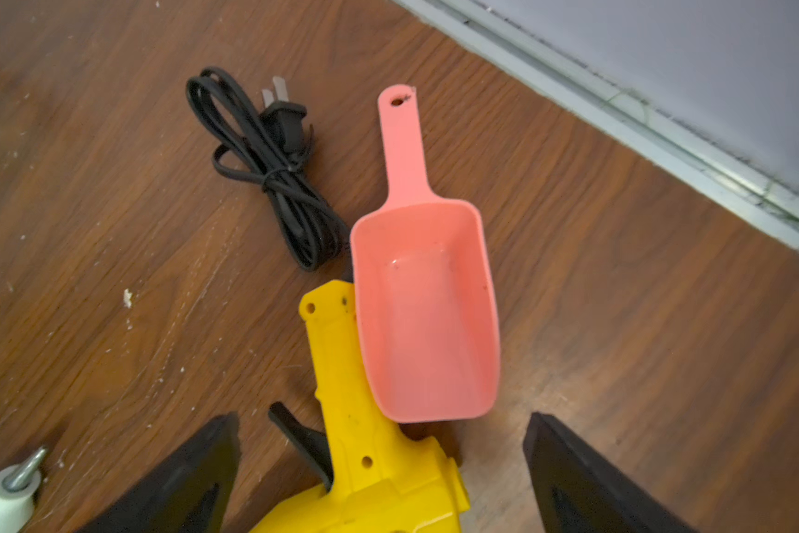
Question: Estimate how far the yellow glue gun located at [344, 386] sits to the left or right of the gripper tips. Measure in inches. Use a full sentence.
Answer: The horizontal offset in the image from the tool tip to the yellow glue gun located at [344, 386] is 0.7 in to the left.

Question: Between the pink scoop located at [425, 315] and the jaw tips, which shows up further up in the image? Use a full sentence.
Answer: In the image, the pink scoop located at [425, 315] appears further up.

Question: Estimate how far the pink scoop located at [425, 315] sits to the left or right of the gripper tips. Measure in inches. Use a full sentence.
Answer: The horizontal offset in the image from the tool tip to the pink scoop located at [425, 315] is 0.8 in to the right.

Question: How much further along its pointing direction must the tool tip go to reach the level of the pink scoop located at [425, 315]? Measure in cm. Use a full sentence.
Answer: Measured along the approach axis, the fingertips are short of the pink scoop located at [425, 315] by 5.6 cm.

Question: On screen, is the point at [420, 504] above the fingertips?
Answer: No.

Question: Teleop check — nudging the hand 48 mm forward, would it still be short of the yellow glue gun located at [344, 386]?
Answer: no

